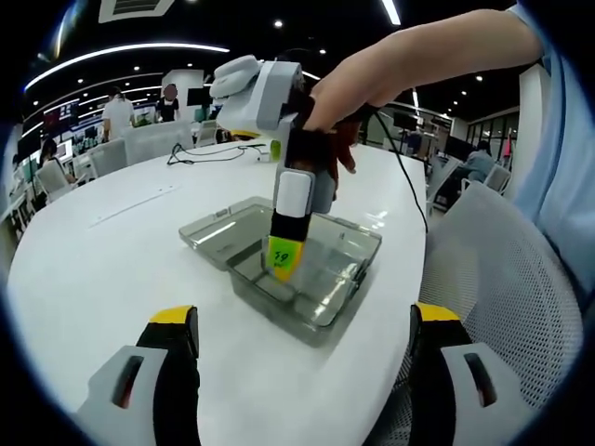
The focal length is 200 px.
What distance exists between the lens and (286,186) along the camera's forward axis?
0.434 ft

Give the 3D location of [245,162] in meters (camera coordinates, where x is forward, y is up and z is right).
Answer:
(0.701, 0.229, -0.216)

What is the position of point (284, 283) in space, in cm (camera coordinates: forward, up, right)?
(22.0, -7.2, -2.2)

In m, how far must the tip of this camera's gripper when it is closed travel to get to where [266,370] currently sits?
0.076

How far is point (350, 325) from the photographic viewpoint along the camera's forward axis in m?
0.178

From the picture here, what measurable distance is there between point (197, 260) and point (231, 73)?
225 millimetres

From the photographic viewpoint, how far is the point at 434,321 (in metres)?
0.073

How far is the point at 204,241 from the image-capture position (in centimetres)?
23.3

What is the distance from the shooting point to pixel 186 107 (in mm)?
2826

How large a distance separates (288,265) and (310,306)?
0.235 ft

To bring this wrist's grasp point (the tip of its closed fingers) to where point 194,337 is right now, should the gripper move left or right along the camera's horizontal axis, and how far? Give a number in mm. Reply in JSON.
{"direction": "left", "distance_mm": 59}

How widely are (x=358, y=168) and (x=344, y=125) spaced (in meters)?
0.655

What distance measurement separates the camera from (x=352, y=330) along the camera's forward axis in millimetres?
172

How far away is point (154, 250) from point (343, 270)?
10.99 inches

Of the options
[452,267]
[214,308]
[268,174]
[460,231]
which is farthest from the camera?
[268,174]

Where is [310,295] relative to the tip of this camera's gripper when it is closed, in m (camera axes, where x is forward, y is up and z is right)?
(0.093, -0.024, 0.005)

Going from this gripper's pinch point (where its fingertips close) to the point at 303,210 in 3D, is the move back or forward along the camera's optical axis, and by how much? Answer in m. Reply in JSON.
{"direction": "forward", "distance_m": 0.023}

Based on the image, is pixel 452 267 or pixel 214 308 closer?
pixel 214 308

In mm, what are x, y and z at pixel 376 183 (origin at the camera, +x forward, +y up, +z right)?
(622, 131, 248)

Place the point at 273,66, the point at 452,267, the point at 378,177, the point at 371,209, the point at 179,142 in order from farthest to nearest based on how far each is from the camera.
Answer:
the point at 179,142 → the point at 378,177 → the point at 371,209 → the point at 452,267 → the point at 273,66

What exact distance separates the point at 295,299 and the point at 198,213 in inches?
10.19

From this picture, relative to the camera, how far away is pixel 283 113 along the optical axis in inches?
4.79

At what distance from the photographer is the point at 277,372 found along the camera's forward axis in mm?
129

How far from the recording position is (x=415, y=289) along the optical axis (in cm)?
22.3

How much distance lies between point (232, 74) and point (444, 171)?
1.481 metres

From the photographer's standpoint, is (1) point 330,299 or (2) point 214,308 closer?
(2) point 214,308
